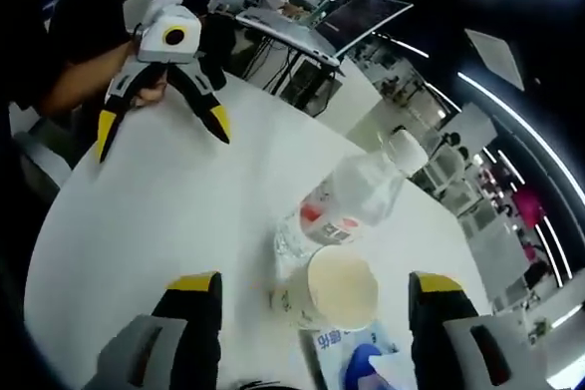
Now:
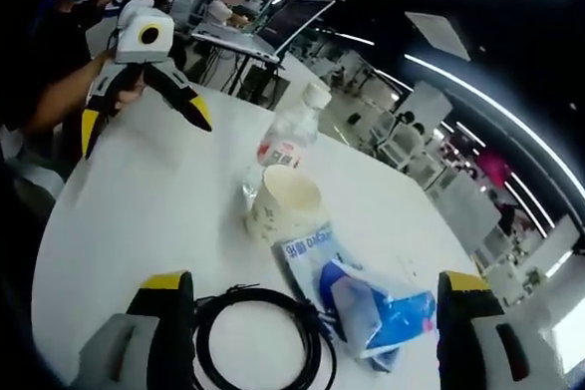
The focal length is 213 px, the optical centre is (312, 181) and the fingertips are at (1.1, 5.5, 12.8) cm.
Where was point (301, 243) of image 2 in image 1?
[336, 332]
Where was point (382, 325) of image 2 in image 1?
out of view
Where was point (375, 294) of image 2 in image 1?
out of view
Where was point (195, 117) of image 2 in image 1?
[215, 127]
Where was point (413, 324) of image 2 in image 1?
out of view
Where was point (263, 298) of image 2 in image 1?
out of view
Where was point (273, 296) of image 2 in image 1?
out of view
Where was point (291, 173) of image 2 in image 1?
[344, 263]
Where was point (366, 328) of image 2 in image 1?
out of view
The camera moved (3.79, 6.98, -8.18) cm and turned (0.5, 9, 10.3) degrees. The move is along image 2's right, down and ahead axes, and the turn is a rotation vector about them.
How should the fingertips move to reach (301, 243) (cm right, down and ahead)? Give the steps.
Match in image 1: (336, 332)
Lens distortion: too large to triangulate
Depth by eye ≈ 25.7 cm
Right of the camera ≈ -1.4 cm
Down from the camera ≈ 7.8 cm
Offset = (right, down, depth) − fingertips = (-1.4, 7.8, 25.7) − (1.1, 5.5, 12.8) = (-2.5, 2.3, 12.9) cm
Between the fingers? no
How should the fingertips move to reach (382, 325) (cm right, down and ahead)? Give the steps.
Match in image 1: out of view, so can't triangulate
Depth by eye ≈ 16.6 cm
Right of the camera ≈ 6.9 cm
Down from the camera ≈ 14.2 cm
Offset = (right, down, depth) − fingertips = (6.9, 14.2, 16.6) − (1.1, 5.5, 12.8) = (5.8, 8.7, 3.8) cm
Between the fingers? no
